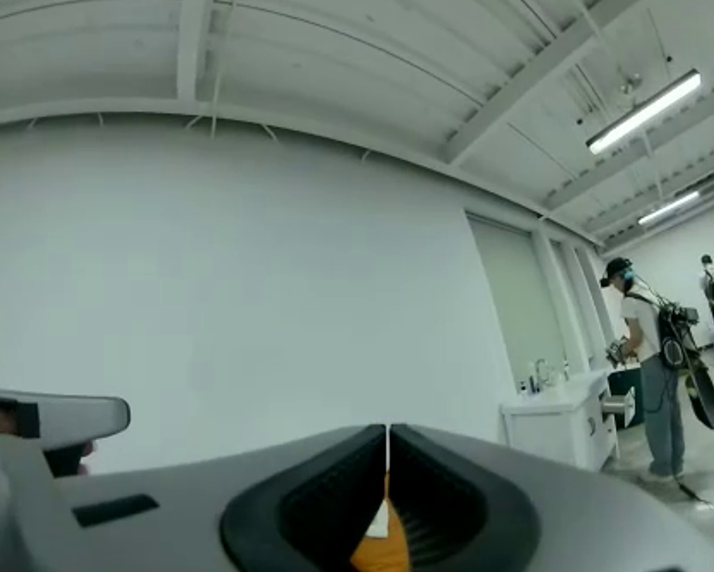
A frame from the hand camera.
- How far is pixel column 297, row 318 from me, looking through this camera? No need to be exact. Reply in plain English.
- Somewhere near 1.2 m.
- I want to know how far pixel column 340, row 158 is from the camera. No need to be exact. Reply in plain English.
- About 1.7 m from the camera.
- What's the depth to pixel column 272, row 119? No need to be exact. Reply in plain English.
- It's about 1.4 m away.
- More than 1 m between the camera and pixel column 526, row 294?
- yes
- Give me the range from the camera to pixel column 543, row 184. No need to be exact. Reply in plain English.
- About 2.4 m.
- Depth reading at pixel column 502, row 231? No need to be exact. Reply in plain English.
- It's about 2.6 m away.
